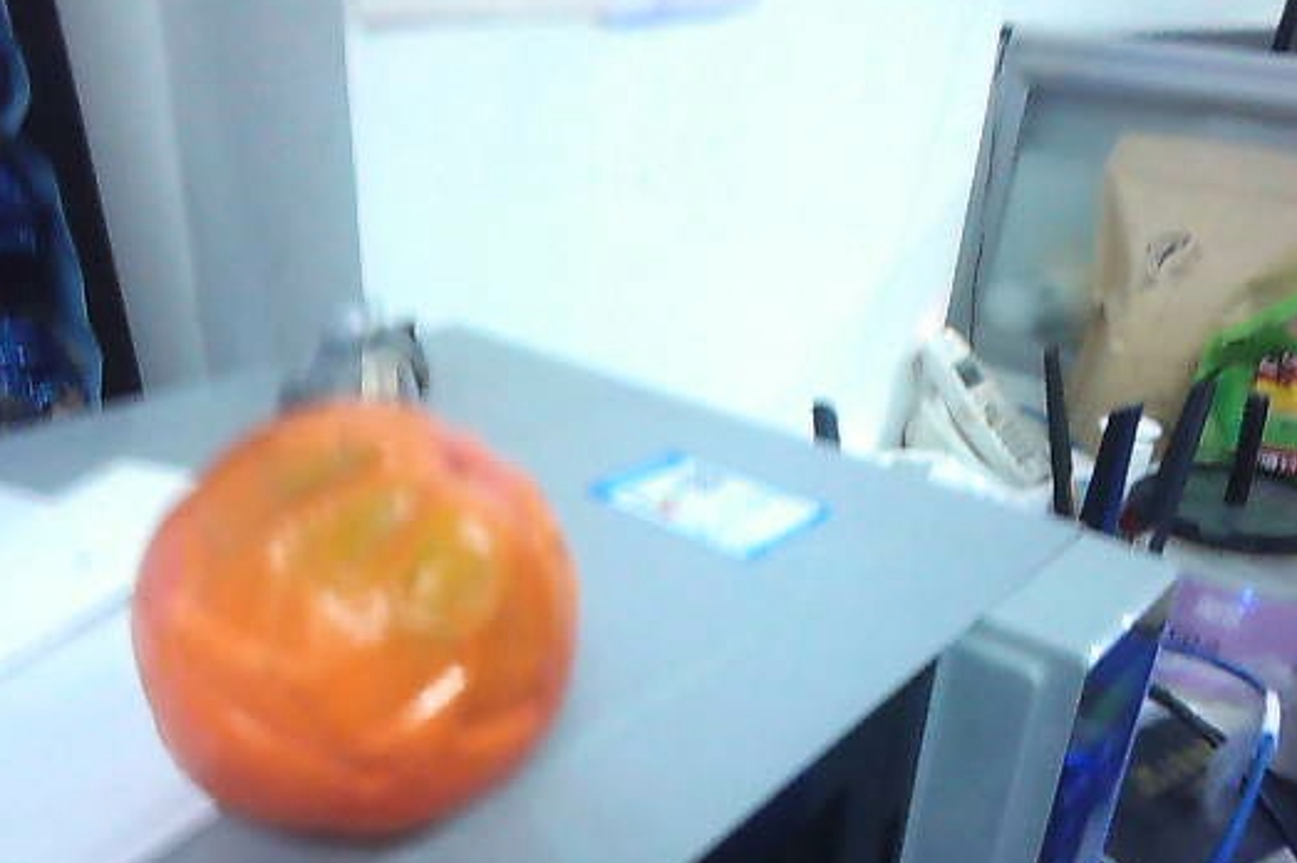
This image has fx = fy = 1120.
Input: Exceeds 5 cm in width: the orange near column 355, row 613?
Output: Yes
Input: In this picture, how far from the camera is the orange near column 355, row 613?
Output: 174 mm
